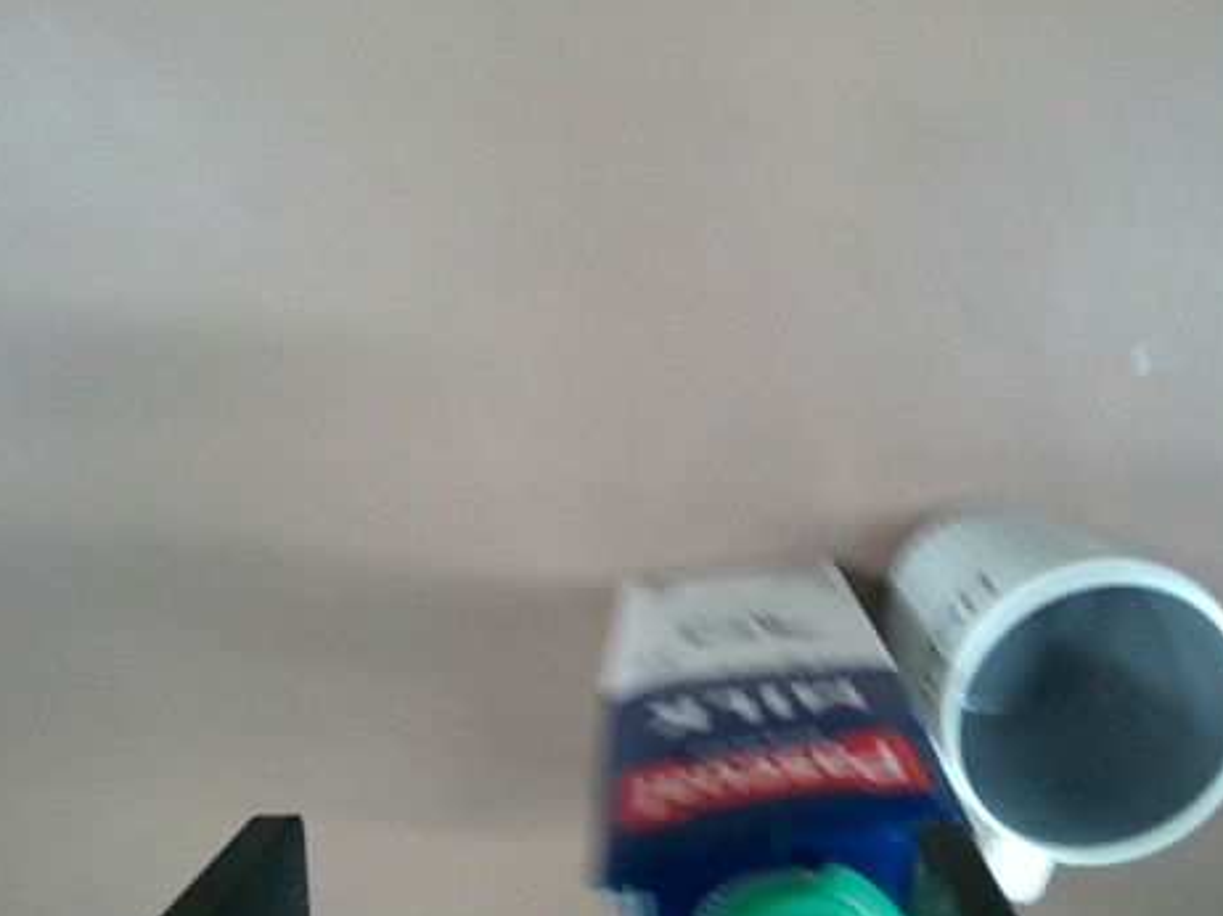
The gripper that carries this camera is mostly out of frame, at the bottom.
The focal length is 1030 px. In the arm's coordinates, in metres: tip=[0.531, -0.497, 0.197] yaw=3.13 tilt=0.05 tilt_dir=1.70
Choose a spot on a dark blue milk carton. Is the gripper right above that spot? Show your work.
Dark blue milk carton: pixel (750, 779)
Where the gripper would land: (632, 657)
Error right in the image ≈ 0.027 m
Error up in the image ≈ -0.007 m
Image right, in the arm's axes = (cos(yaw), sin(yaw)) = (cos(3.13), sin(3.13)) = (-1.000, 0.012)
Image up, in the arm's axes = (-sin(yaw), cos(yaw)) = (-0.012, -1.000)
Move = error right × image right + error up × image up = 0.027 × (-1.000, 0.012) + (-0.007) × (-0.012, -1.000) = (-0.027, 0.007) m
New position = tip + move = (0.531, -0.497) + (-0.027, 0.007) = (0.504, -0.490) m
Distance to move = √((-0.027)² + 0.007²) = 0.028 m
Lined up (within 0.02 m)? 0.028 ≥ 0.02, so no
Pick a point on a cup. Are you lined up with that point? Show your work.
Cup: pixel (1084, 681)
Where the gripper would land: (632, 657)
Error right in the image ≈ 0.145 m
Error up in the image ≈ -0.026 m
Image right, in the arm's axes = (cos(yaw), sin(yaw)) = (cos(3.13), sin(3.13)) = (-1.000, 0.012)
Image up, in the arm's axes = (-sin(yaw), cos(yaw)) = (-0.012, -1.000)
Move = error right × image right + error up × image up = 0.145 × (-1.000, 0.012) + (-0.026) × (-0.012, -1.000) = (-0.145, 0.028) m
New position = tip + move = (0.531, -0.497) + (-0.145, 0.028) = (0.386, -0.469) m
Distance to move = √((-0.145)² + 0.028²) = 0.148 m
Lined up (within 0.02 m)? 0.148 ≥ 0.02, so no
